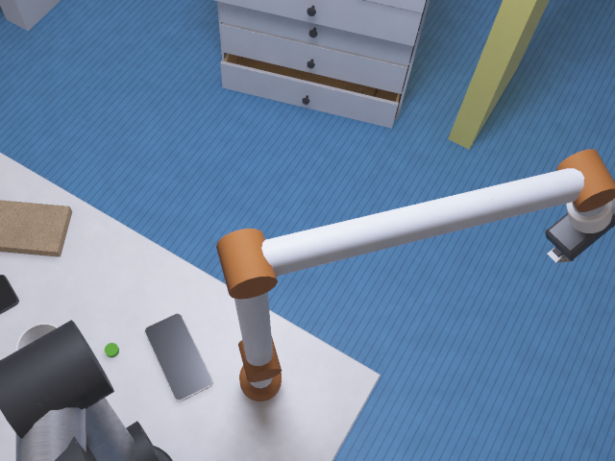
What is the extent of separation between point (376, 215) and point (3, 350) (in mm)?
788

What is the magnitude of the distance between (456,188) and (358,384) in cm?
131.3

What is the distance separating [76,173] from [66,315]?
3.927 ft

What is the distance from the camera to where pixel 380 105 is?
242.4 cm

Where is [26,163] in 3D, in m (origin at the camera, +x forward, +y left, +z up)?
(2.392, 0.952, 0.226)

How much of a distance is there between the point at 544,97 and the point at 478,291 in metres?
0.854

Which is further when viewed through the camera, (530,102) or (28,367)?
(530,102)

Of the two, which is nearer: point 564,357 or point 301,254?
point 301,254

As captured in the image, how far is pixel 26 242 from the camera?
1.328 meters

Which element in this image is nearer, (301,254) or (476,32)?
(301,254)

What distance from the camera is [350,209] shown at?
2.371 m

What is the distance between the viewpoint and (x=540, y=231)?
2.368 m

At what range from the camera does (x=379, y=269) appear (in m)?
2.276

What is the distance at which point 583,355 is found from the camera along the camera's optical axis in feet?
7.138

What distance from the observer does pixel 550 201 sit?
0.877 metres

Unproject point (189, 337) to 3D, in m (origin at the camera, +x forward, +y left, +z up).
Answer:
(1.274, 0.212, -0.193)

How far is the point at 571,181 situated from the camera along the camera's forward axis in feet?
2.892
